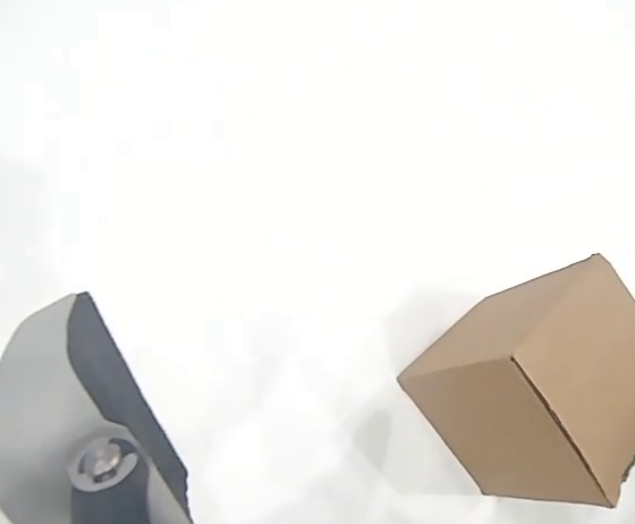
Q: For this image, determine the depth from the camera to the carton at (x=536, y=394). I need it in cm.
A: 19.2cm
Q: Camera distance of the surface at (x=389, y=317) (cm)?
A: 27.1cm
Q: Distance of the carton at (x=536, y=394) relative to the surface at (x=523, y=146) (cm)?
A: 21.1cm
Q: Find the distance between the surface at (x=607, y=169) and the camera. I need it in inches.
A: 15.2in
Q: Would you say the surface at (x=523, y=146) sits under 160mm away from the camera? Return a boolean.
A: false
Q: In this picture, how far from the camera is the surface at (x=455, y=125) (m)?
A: 0.329m
